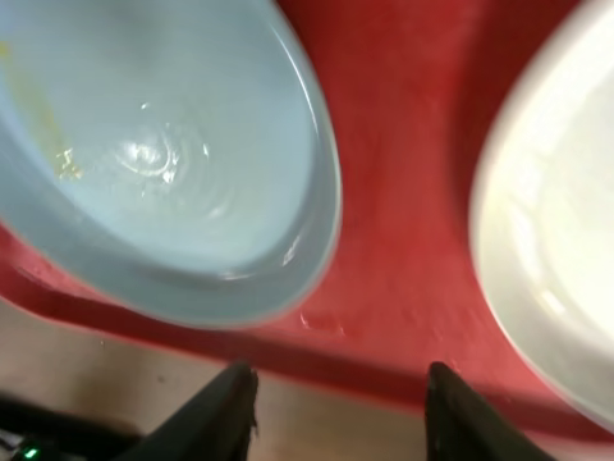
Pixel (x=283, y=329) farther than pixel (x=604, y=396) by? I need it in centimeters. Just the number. 7.9
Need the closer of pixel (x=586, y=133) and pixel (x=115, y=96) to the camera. pixel (x=586, y=133)
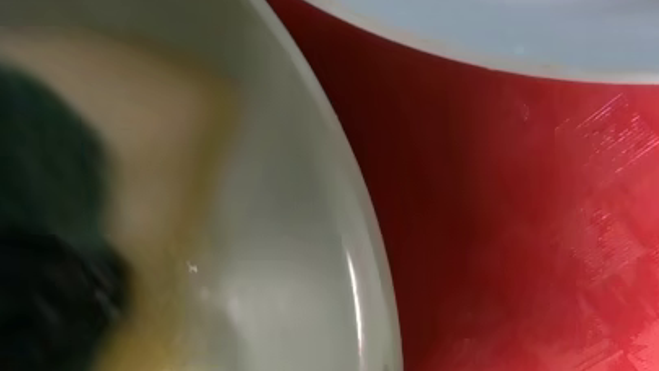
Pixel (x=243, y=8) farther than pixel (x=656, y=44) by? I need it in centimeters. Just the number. 2.5
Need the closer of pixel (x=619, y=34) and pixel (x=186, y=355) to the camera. pixel (x=619, y=34)
